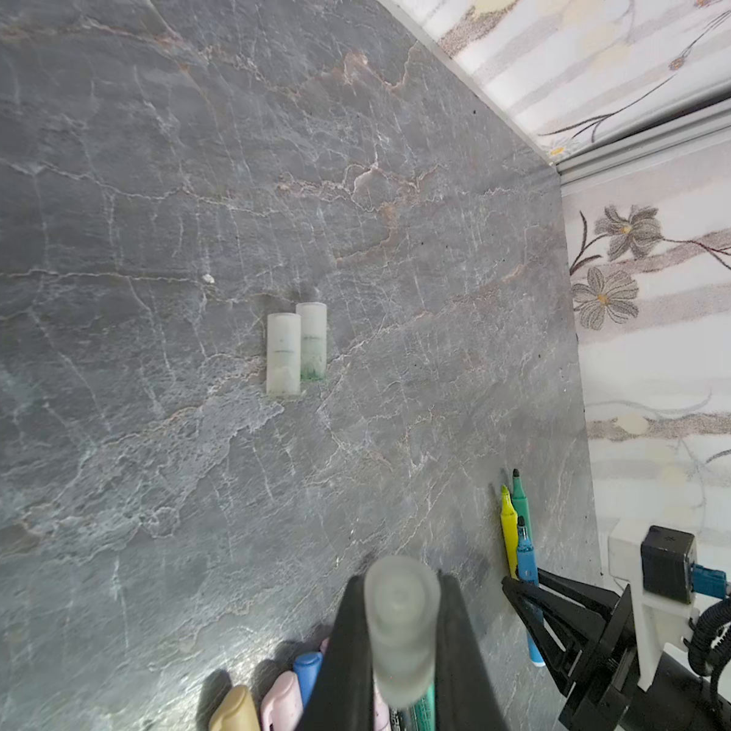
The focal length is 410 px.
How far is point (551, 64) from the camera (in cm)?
46.1
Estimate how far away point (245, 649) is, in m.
0.172
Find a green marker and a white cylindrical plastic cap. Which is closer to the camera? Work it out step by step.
Green marker: pixel (519, 493), depth ≈ 39.1 cm
White cylindrical plastic cap: pixel (284, 323), depth ≈ 18.9 cm
Depths: 18.9 < 39.1
Answer: white cylindrical plastic cap
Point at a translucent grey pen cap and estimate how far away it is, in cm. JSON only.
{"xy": [401, 587], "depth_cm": 9.2}
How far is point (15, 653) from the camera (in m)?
0.118
